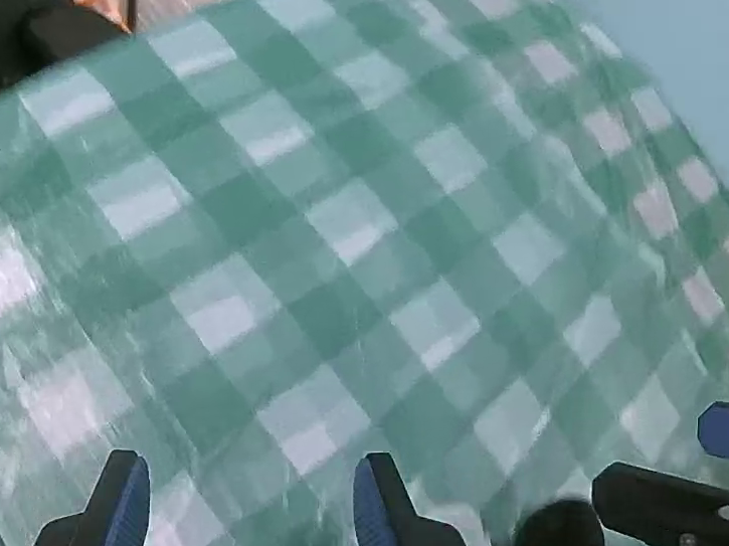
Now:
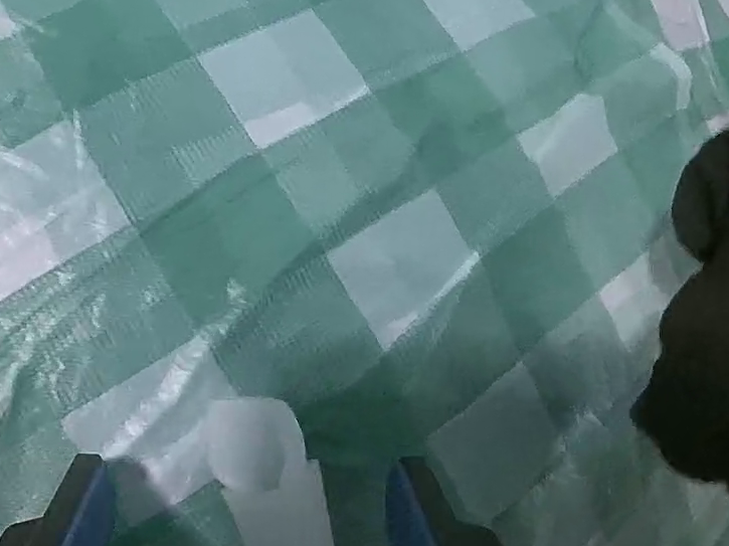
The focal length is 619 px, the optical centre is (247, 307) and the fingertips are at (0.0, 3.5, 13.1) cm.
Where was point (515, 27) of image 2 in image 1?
[554, 263]
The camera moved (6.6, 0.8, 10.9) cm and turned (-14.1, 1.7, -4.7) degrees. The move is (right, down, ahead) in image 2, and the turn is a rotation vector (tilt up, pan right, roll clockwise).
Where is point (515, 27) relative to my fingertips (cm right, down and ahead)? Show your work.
Same point in image 1: (554, 263)
Lens distortion: too large to triangulate
Depth by eye: about 16.4 cm
Right of the camera: about 8.3 cm
Down from the camera: about -8.6 cm
Offset = (right, down, depth) - fingertips = (8.3, -8.6, 16.4) - (0.0, 3.5, 13.1) = (8.3, -12.1, 3.3) cm
Between the fingers? no
